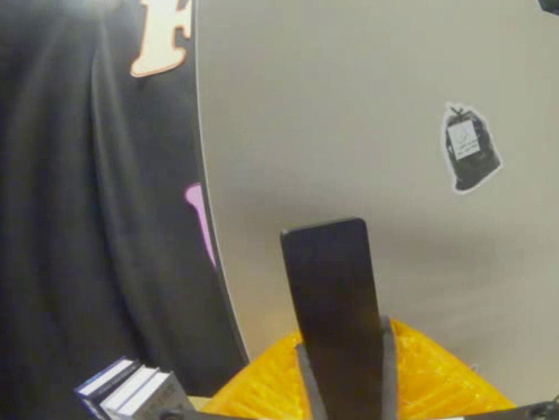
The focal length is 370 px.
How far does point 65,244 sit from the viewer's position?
0.807 metres

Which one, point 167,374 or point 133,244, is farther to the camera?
point 133,244

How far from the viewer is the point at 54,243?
2.560ft

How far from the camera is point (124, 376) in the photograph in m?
0.491

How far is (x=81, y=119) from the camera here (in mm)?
871

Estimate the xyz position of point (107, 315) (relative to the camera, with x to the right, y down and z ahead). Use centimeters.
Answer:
(-46.5, 31.9, 85.9)

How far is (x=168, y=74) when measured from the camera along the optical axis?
0.769 meters

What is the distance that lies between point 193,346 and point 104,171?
535 millimetres

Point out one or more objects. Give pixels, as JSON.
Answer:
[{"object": "flat black handle", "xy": [332, 283]}]

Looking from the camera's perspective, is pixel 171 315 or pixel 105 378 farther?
pixel 171 315

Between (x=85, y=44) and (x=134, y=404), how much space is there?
1.021 meters

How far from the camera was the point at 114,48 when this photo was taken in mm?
836

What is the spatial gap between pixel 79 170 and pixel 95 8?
0.589m

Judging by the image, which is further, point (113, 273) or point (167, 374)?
point (113, 273)

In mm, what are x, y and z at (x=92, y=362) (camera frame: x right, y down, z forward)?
(-507, 451, 780)

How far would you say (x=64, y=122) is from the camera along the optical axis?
82.8cm

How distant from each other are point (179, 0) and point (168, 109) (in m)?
0.325

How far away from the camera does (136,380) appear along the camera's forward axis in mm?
491
